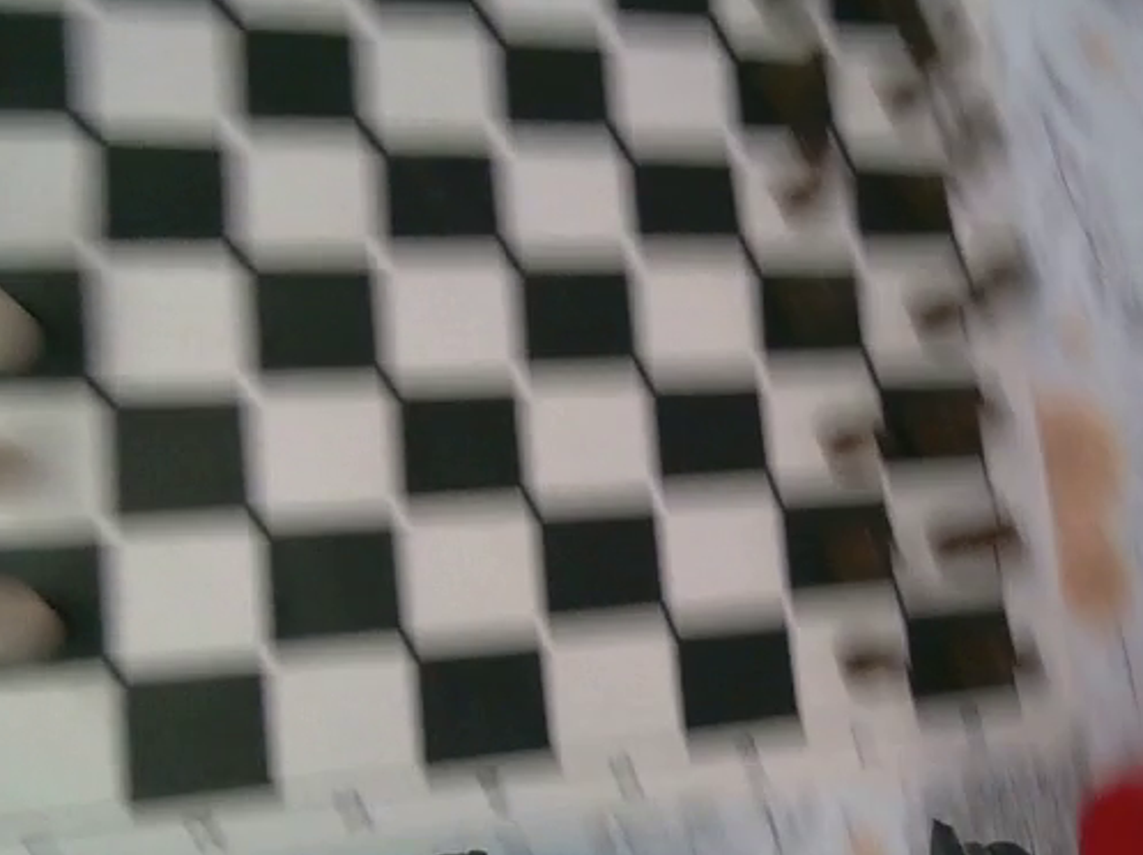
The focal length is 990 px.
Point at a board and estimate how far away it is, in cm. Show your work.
Pixel: (474, 568)
Edge pixels: (24, 448), (1013, 436)
Apparent size = √((1013 − 24)² + (448 − 436)²) = 989 px
Physical size ≈ 28.8 cm
Depth = focal length × physical size ÷ apparent size = 990 × 28.8 ÷ 989 = 28.8 cm
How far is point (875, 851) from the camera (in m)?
0.301
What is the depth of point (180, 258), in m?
0.269
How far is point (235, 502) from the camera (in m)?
0.266
